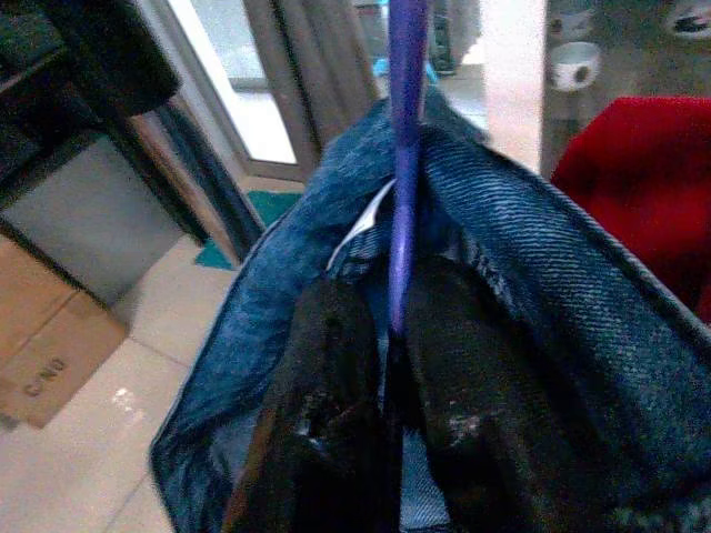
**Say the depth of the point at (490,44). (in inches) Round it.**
18 in from the camera.

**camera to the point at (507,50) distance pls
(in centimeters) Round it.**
Estimated at 45 cm.

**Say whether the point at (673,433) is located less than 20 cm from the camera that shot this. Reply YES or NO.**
YES

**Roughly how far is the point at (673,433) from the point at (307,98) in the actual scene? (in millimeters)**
My estimate is 922 mm.

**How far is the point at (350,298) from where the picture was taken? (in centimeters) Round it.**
9 cm, roughly.

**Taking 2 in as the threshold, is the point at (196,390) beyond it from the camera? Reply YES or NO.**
YES

